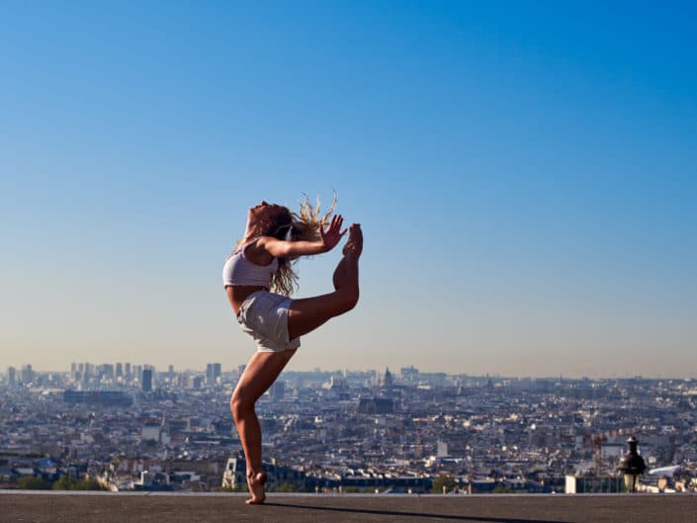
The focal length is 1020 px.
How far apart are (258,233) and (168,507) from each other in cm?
149

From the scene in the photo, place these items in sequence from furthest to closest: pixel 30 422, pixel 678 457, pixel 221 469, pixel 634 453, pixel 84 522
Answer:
pixel 30 422 > pixel 678 457 > pixel 221 469 > pixel 634 453 > pixel 84 522

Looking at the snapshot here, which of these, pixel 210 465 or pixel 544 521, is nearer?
pixel 544 521

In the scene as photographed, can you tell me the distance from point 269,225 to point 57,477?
3539 centimetres

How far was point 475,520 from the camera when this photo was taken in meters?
4.82

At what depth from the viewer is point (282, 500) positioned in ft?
17.9

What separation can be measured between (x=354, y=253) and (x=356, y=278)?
17 cm

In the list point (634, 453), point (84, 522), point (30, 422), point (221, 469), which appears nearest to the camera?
point (84, 522)

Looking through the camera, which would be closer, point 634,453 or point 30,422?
point 634,453

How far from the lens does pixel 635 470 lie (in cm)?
1006

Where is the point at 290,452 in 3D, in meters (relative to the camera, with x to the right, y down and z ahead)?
(-3.41, 11.17, 59.94)

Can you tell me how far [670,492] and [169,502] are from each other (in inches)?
117

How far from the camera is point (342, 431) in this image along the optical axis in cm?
7631

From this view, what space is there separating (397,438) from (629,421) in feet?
61.7

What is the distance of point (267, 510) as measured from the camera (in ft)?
16.5

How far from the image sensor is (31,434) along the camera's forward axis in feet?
218

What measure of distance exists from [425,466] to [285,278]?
1989 inches

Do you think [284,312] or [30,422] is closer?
[284,312]

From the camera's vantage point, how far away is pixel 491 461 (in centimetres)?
5938

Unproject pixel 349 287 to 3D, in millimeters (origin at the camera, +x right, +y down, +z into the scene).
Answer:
(5, 126, 5012)

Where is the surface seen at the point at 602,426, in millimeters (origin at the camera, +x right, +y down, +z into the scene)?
(19123, 12426, 77062)

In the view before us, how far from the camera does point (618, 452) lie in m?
60.1

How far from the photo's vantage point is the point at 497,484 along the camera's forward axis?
42906 mm
